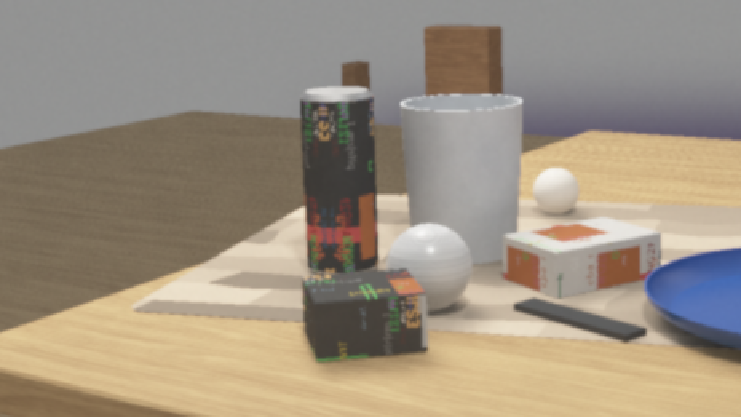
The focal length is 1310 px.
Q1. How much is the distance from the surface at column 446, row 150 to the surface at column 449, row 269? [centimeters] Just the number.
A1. 14.4

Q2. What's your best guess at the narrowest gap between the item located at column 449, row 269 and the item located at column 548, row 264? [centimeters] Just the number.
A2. 5.2

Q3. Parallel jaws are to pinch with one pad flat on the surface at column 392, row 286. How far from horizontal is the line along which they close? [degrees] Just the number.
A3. 90

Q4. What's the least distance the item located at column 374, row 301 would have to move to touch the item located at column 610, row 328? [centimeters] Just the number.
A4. 7.2

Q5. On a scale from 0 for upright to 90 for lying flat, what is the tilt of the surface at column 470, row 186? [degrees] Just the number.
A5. 3

